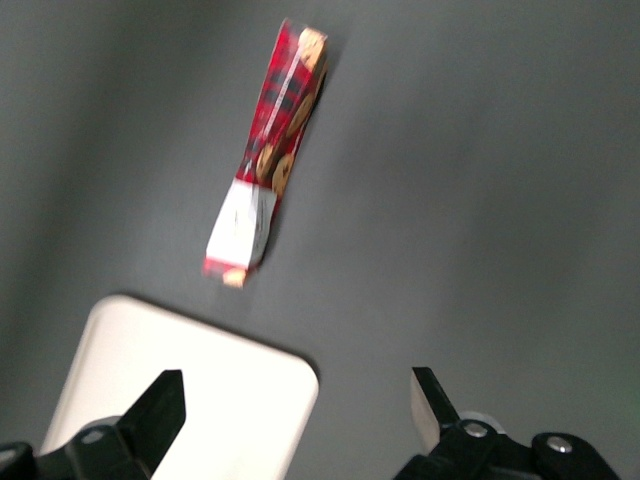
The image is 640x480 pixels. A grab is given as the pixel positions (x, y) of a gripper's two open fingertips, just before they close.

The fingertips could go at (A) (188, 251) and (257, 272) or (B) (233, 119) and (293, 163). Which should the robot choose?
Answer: B

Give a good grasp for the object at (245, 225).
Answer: [[228, 138], [295, 164]]

